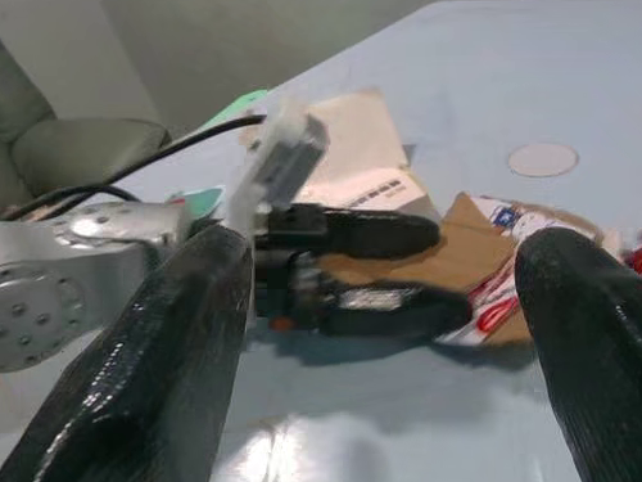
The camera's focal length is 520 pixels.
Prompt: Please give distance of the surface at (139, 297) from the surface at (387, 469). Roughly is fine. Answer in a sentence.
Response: The Euclidean distance from the surface at (139, 297) to the surface at (387, 469) measures 19 centimeters.

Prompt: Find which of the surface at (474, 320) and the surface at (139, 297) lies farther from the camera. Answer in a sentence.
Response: As for the surface at (474, 320) and the surface at (139, 297), the farther away is the surface at (474, 320).

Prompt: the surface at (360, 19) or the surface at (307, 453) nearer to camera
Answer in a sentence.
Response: Of the surface at (360, 19) and the surface at (307, 453), the lower depth value goes to the surface at (307, 453).

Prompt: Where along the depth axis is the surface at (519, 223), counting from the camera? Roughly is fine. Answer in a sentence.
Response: The camera is separated from the surface at (519, 223) by 30 centimeters.

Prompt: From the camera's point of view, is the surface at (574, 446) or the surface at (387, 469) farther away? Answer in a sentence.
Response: Measured from the camera, the farther of the surface at (387, 469) and the surface at (574, 446) is the surface at (387, 469).

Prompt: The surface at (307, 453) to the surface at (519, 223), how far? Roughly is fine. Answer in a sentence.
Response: Measured in 3D, the distance from the surface at (307, 453) to the surface at (519, 223) is 18 centimeters.

